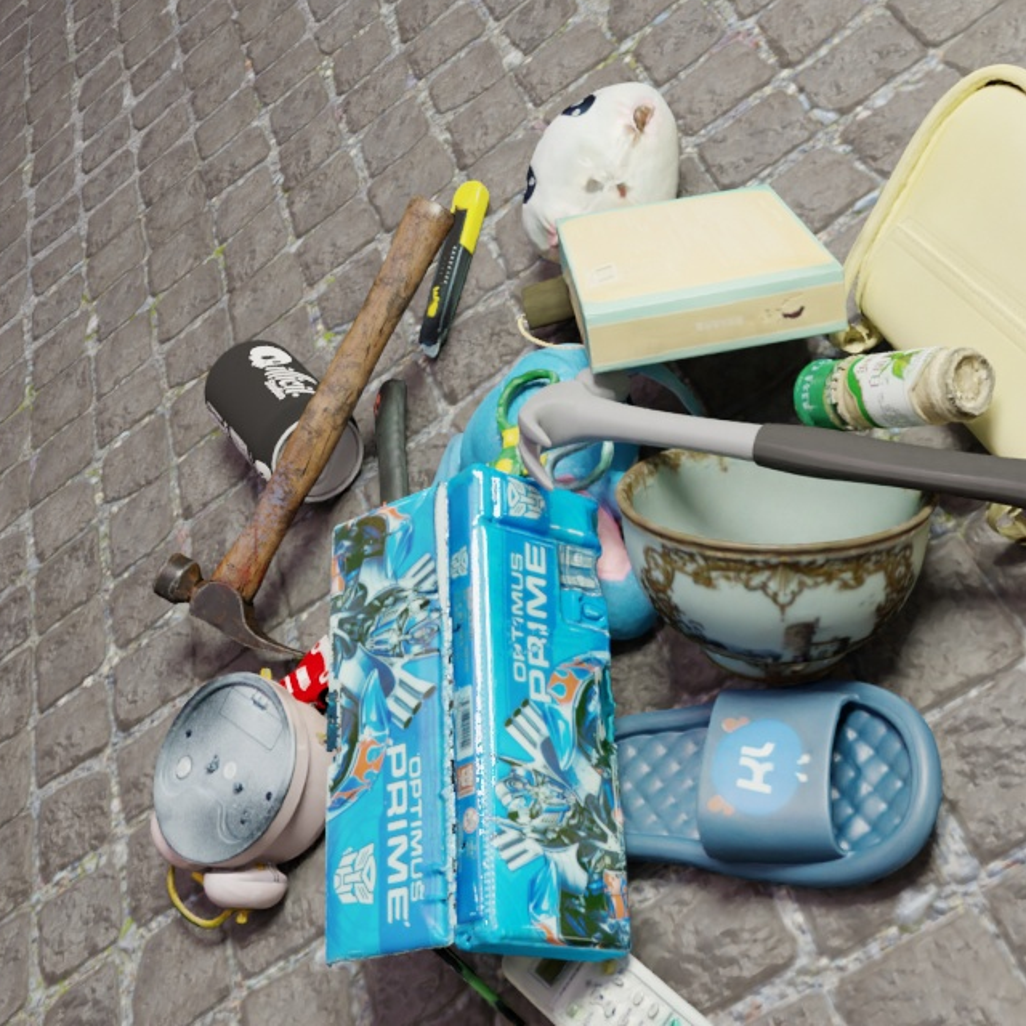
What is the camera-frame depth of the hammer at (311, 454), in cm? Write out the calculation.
Edges: (442, 205), (175, 602)
True size parallel to the image plane ≈ 32.9 cm
Apparent size = √((442 - 175)² + (602 - 205)²) = 478 px
Focal length ≈ 1470 px
Distance = focal length × true size / apparent size = 1470 × 32.9 / 478 = 101.2 cm
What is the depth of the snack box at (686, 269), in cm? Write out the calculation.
Edges: (572, 307), (838, 261)
True size parallel to the image plane ≈ 16.1 cm
Apparent size = √((838 - 572)² + (307 - 261)²) = 270 px
Distance = focal length × true size / apparent size = 1470 × 16.1 / 270 = 87.7 cm
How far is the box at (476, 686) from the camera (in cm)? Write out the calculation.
Edges: (479, 467), (476, 953)
True size parallel to the image plane ≈ 25.3 cm
Apparent size = √((479 - 476)² + (953 - 467)²) = 486 px
Distance = focal length × true size / apparent size = 1470 × 25.3 / 486 = 76.5 cm
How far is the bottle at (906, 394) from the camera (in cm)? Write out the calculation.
Edges: (793, 398), (995, 381)
True size parallel to the image plane ≈ 10.4 cm
Apparent size = √((995 - 793)² + (398 - 381)²) = 203 px
Distance = focal length × true size / apparent size = 1470 × 10.4 / 203 = 75.3 cm
